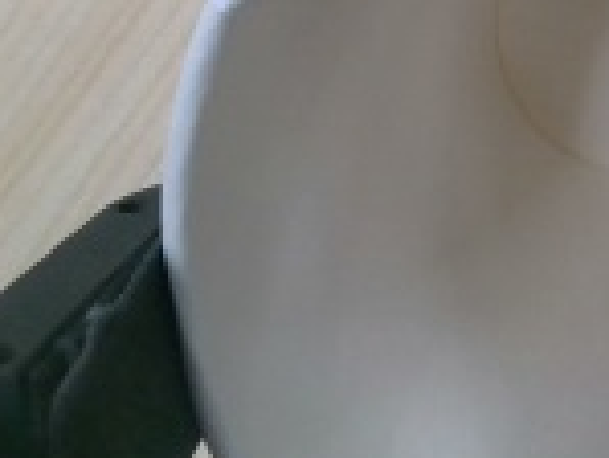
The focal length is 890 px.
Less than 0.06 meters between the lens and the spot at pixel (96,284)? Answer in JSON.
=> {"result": false}
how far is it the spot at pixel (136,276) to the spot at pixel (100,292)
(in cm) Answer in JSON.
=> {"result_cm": 0.3}
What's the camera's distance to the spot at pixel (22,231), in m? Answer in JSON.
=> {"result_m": 0.224}
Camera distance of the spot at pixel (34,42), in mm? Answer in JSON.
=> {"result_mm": 232}
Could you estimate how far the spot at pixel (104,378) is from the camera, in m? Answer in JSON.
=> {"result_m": 0.072}
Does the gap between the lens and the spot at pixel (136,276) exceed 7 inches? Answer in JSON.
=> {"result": false}
